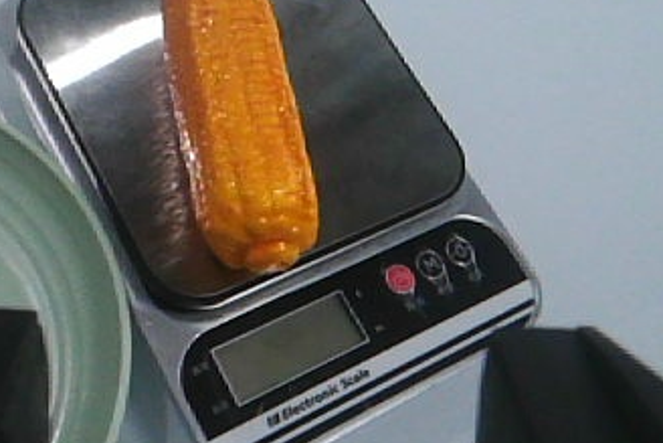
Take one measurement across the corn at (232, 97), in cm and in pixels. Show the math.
Actual span ≈ 4.1 cm
Opposite edges: (173, 109), (290, 86)
Span in pixels = √((290 - 173)² + (109 - 86)²) = 119 px
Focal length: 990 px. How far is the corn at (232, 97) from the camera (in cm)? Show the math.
Distance = focal length × actual span / span in pixels = 990 × 4.1 / 119 = 34.1 cm
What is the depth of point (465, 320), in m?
0.362
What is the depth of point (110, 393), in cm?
31.3
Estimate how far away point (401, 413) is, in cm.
36.3
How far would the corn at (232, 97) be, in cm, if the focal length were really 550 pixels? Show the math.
Distance = focal length × actual span / span in pixels = 550 × 4.1 / 119 = 18.9 cm
